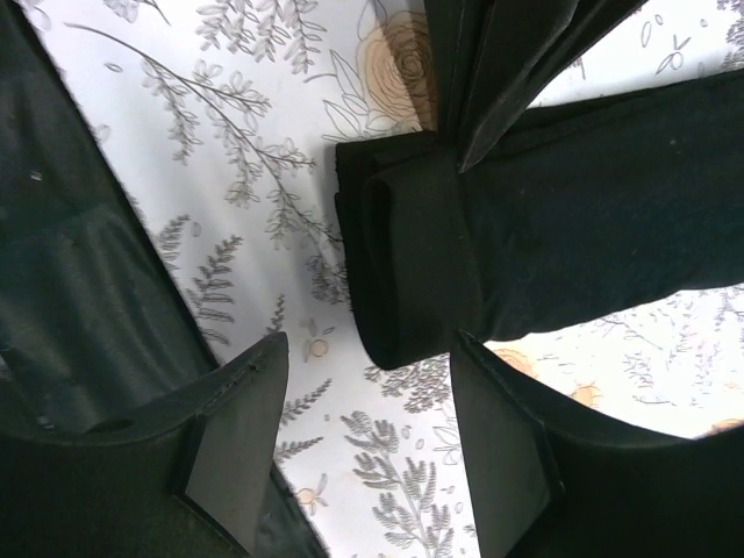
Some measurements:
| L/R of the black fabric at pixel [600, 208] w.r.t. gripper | right |
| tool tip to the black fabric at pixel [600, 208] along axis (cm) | 6.4 |
